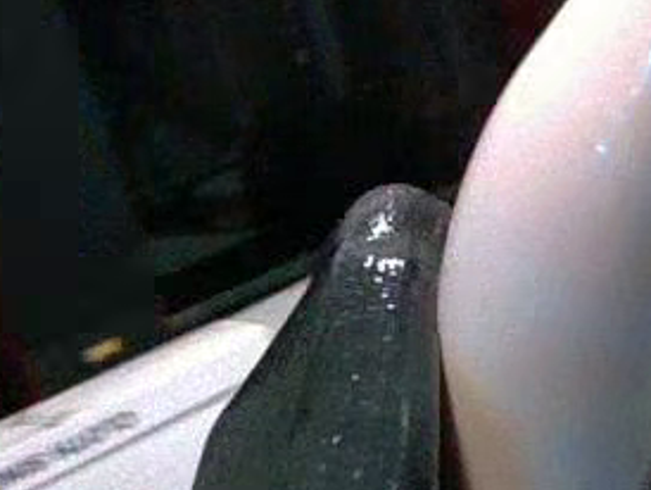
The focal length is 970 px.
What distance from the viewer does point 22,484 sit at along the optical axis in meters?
1.024

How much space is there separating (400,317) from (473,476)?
12 millimetres

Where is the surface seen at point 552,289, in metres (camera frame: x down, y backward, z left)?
(0.003, -0.062, -0.015)

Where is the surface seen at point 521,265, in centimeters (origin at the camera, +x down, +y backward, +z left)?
(0.1, -6.3, -1.3)

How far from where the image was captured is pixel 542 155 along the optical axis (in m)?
0.062

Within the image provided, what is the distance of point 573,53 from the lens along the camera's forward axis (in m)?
0.062

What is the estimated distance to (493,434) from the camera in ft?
0.216

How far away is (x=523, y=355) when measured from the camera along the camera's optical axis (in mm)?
63

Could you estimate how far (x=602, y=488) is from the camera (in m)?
0.065

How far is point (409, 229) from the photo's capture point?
0.072 m

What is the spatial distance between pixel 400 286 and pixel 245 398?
1.3 centimetres

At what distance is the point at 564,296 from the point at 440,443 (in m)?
0.015

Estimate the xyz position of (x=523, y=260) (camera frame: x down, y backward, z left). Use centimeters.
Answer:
(0.1, -6.3, -1.3)

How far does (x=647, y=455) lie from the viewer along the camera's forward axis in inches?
2.54

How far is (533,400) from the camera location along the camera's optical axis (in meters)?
0.064
